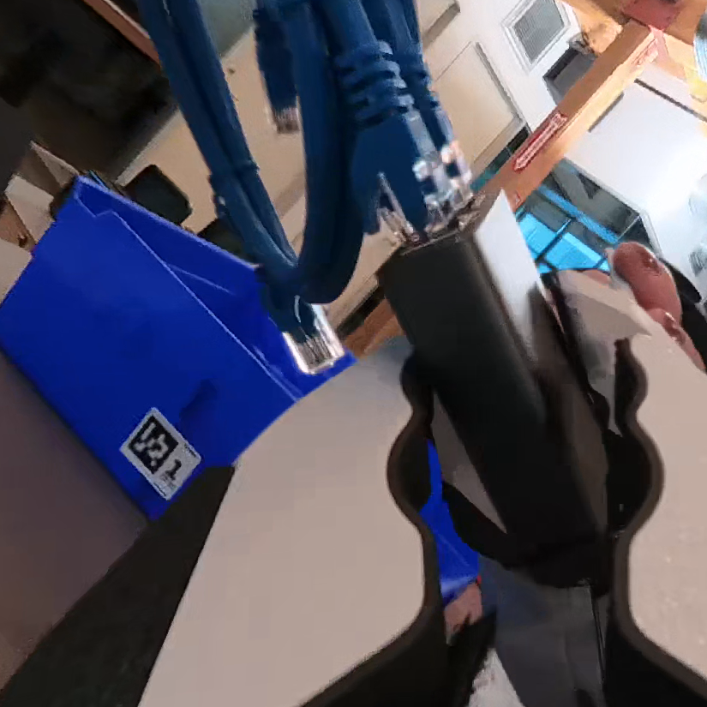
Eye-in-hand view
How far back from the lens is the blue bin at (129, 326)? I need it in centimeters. 40.1 cm.
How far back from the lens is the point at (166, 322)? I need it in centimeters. 39.0 cm.
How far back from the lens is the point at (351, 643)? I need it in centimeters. 7.0 cm.
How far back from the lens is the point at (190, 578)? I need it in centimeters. 8.2 cm.
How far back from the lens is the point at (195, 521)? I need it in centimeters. 9.0 cm.
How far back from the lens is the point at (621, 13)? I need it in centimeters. 406.3 cm.
